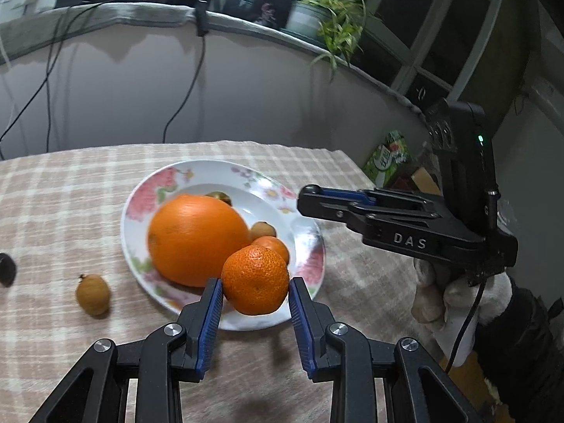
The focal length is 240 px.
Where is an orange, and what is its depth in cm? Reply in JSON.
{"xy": [194, 233], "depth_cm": 13.8}
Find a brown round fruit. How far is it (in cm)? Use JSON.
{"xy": [92, 293], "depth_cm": 12.9}
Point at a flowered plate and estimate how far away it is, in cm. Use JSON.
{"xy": [259, 198], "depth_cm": 25.5}
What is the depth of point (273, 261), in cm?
11.8
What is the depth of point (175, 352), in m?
0.07
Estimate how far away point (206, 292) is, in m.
0.10
